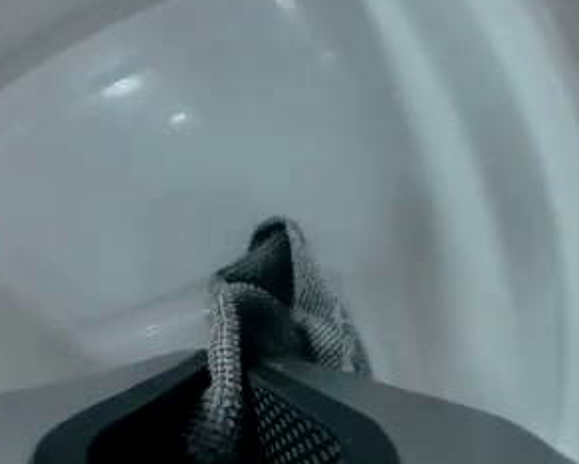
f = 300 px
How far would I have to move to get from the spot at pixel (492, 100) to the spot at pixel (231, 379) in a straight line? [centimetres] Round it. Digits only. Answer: 14
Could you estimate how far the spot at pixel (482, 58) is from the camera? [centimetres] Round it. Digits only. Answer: 10
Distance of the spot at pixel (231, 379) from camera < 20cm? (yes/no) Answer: yes
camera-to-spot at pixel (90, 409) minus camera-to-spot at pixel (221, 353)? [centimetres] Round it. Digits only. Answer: -4
